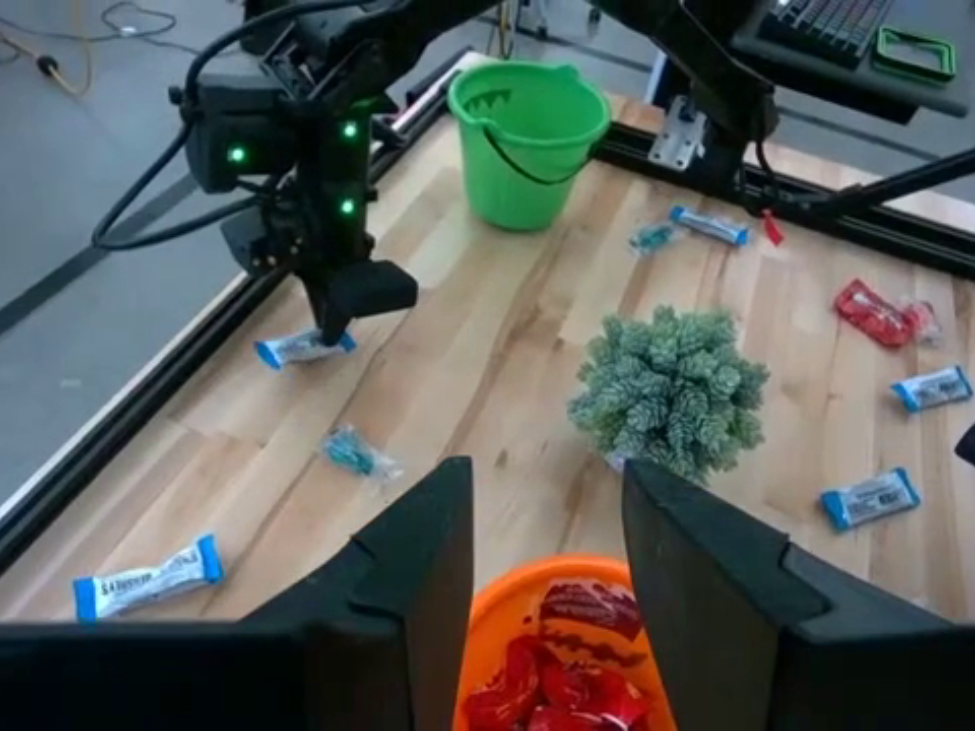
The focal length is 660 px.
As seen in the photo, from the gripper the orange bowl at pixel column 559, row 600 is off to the right.
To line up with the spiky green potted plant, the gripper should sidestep right.
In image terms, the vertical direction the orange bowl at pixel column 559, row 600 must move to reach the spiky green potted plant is up.
